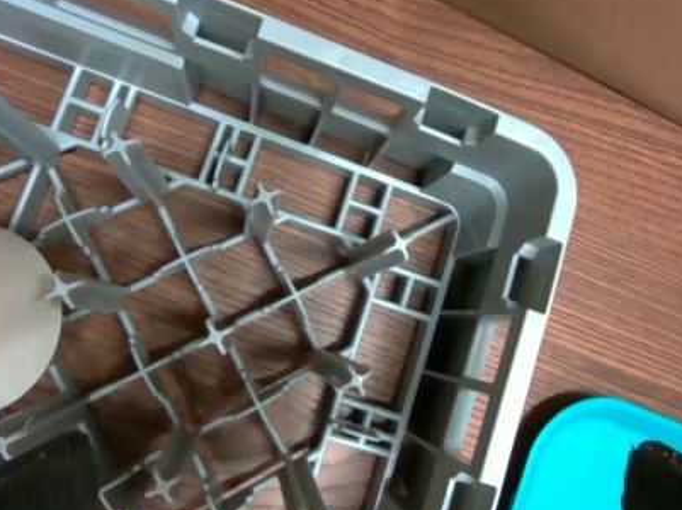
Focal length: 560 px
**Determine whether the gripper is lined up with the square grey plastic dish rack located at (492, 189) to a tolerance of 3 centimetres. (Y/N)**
N

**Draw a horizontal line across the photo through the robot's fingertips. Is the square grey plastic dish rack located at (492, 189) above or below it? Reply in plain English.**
The square grey plastic dish rack located at (492, 189) appears above the robot's fingertips in the photo.

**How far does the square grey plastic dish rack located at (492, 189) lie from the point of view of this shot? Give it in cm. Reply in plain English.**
25.5 centimetres.

